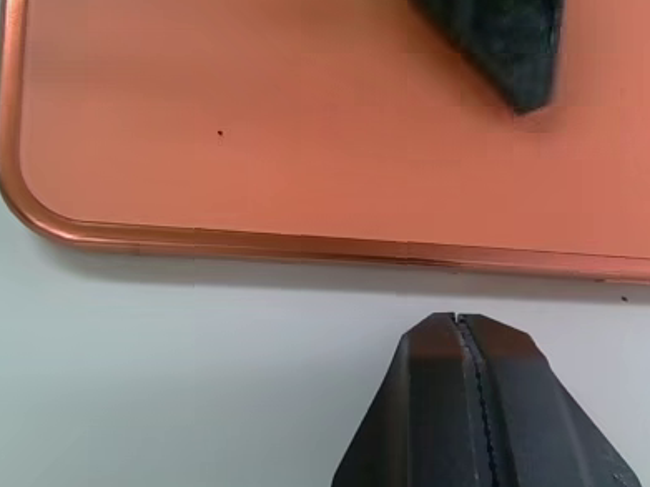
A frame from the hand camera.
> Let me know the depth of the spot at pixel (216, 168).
Roughly 97 mm.
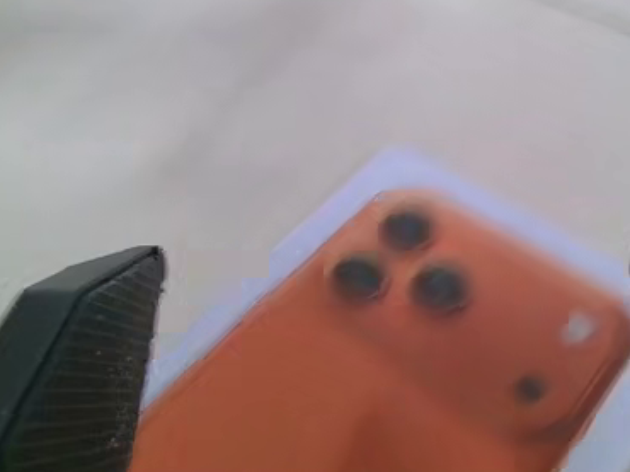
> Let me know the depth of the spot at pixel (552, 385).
Roughly 151 mm.
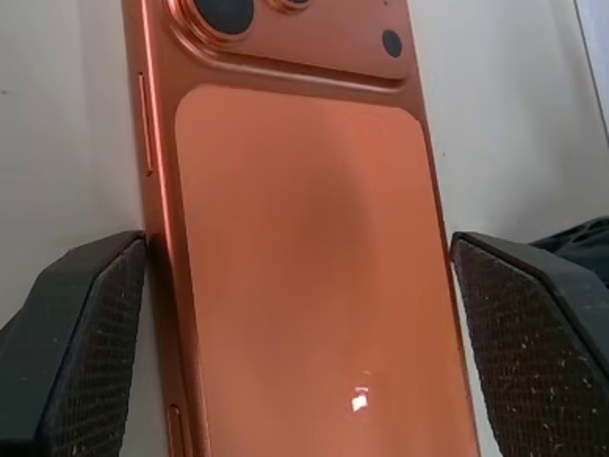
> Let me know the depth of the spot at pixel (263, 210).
Roughly 111 mm.
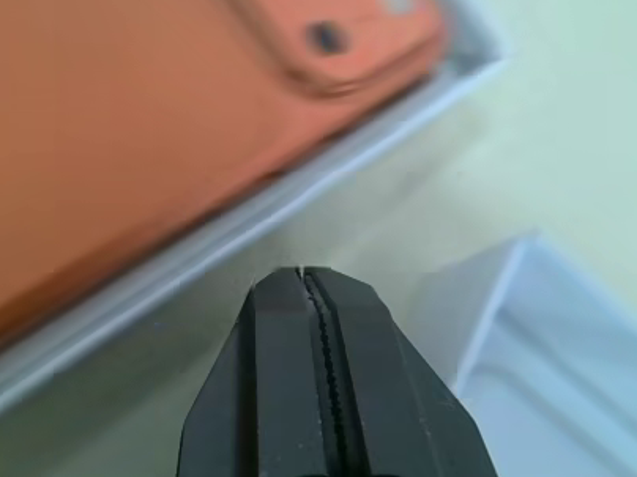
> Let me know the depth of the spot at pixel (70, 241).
Roughly 81 mm.
